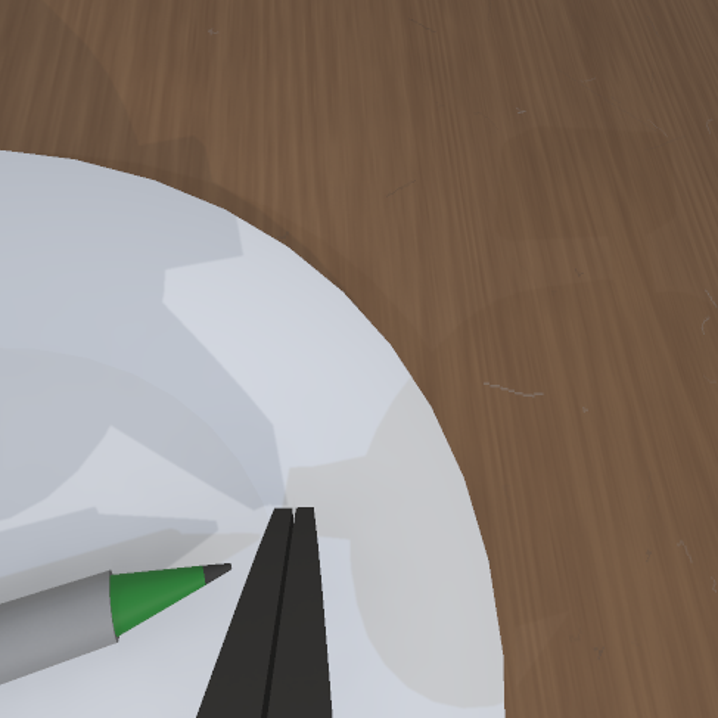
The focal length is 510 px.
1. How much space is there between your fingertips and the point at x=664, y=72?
The fingertips are 311 mm from the point at x=664, y=72.
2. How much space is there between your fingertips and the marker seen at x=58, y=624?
The fingertips are 49 mm from the marker seen at x=58, y=624.
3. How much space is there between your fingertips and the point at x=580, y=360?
The fingertips are 124 mm from the point at x=580, y=360.
